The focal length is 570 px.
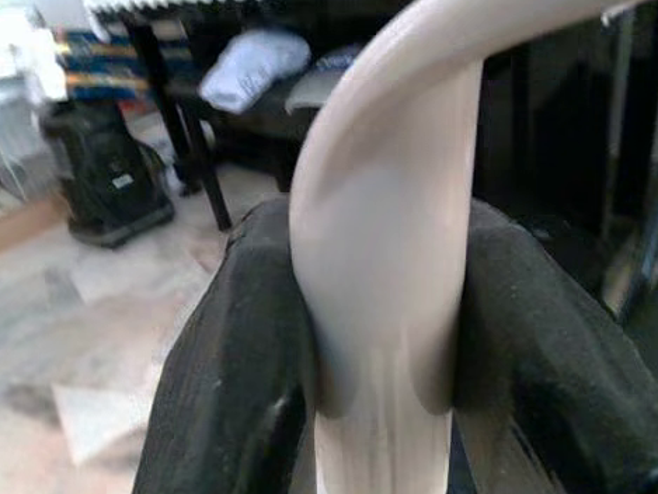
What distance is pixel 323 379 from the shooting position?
76 millimetres

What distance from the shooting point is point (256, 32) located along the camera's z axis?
1193 millimetres

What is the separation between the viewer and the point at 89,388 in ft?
3.68

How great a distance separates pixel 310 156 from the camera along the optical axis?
64mm

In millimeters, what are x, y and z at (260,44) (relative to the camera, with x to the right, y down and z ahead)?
(-145, -427, 1168)

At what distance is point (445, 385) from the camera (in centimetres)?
8.0

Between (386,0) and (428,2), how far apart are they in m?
0.96

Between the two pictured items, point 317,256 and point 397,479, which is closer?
point 317,256

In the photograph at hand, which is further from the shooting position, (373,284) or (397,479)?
(397,479)

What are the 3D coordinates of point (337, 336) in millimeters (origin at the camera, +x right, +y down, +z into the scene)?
(1, 11, 72)

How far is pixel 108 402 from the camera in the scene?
3.546ft

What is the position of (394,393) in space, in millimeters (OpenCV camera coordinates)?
(9, 20, 78)

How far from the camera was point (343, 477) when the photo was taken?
0.290 ft

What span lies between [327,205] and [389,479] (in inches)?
1.93

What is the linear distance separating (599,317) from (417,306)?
20mm

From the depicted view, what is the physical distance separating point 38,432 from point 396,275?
117.3 centimetres

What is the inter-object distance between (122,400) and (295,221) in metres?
1.12

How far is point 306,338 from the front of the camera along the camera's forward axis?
6.8cm

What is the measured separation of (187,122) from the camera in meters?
1.36
